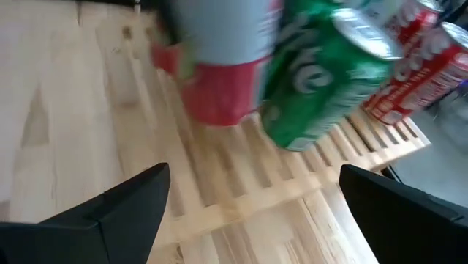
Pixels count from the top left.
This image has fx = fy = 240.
With the green can at pixel 338,68 as reference, camera depth of the red-and-silver can at pixel 431,70: farther.
In the image, the sideways direction away from the green can at pixel 338,68 for the gripper is left.
The photo shows the green can at pixel 338,68, relative to the red-and-silver can at pixel 431,70, on the left.
